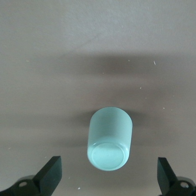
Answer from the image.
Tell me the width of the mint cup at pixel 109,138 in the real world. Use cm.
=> 6.5 cm
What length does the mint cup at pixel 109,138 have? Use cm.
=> 10.2 cm
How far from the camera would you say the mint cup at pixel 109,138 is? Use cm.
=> 21.1 cm
